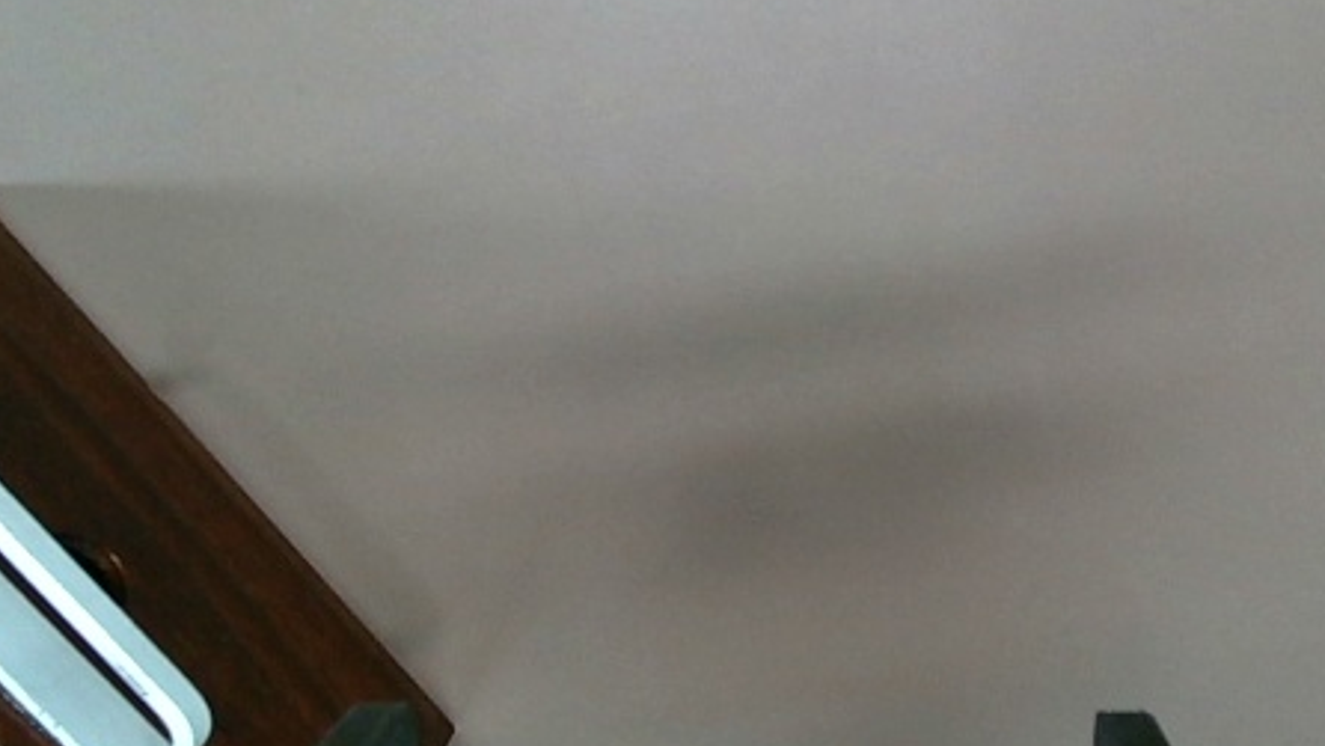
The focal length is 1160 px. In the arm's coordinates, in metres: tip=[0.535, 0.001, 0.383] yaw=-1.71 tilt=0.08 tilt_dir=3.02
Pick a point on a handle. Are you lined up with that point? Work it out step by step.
Handle: at (37, 613)
Spot straight below the gripper: (798, 211)
Error right in the picture ≈ -0.266 m
Error up in the picture ≈ -0.111 m
Picture right, in the arm's axes = (cos(yaw), sin(yaw)) = (cos(-1.71), sin(-1.71)) = (-0.139, -0.990)
Picture up, in the arm's axes = (-sin(yaw), cos(yaw)) = (0.990, -0.139)
Move = error right × picture right + error up × picture up = -0.266 × (-0.139, -0.990) + (-0.111) × (0.990, -0.139) = (-0.073, 0.279) m
Goal = tip + move = (0.535, 0.001) + (-0.073, 0.279) = (0.462, 0.280) m
Length of the move = √((-0.073)² + 0.279²) = 0.288 m
Lined up (within 0.02 m)? 0.288 ≥ 0.02, so no
